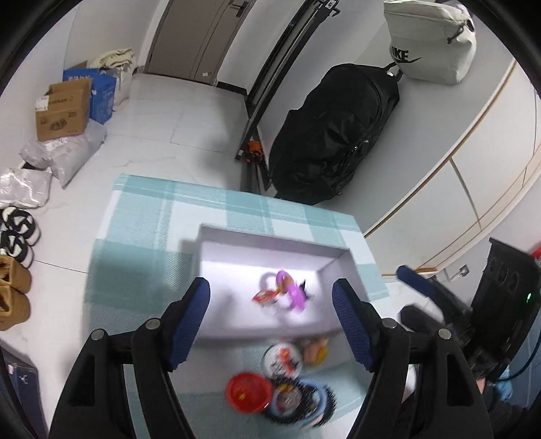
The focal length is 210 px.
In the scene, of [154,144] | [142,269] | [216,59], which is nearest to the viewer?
[142,269]

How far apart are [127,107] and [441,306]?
1.712 m

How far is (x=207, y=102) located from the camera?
1499 millimetres

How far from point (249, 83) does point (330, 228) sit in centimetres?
228.7

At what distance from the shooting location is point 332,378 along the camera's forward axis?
0.191 meters

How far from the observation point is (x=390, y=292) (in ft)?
3.432

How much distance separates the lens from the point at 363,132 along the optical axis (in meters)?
0.392

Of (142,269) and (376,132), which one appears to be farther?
(376,132)

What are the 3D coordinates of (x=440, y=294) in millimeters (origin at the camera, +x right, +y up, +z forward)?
(184, -70, 160)

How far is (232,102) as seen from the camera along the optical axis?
5.652ft

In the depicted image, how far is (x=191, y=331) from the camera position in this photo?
7.9 cm

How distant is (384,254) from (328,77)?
0.605 m

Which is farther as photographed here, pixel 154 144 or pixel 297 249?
pixel 154 144

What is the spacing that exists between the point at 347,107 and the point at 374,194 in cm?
22.5

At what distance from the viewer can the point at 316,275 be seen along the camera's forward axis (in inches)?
11.03

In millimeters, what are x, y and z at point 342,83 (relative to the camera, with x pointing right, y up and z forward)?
(177, 360, 395)

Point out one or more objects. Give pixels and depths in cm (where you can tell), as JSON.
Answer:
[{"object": "purple bracelet", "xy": [292, 290]}, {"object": "shallow white box", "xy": [341, 260], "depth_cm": 25.6}, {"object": "white badge", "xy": [282, 360], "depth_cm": 18.1}, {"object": "teal checked tablecloth", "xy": [142, 236], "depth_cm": 19.8}, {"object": "red disc", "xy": [250, 391], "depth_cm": 14.4}, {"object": "black bag", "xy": [331, 135], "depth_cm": 43.0}]

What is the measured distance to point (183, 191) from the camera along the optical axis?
266 mm
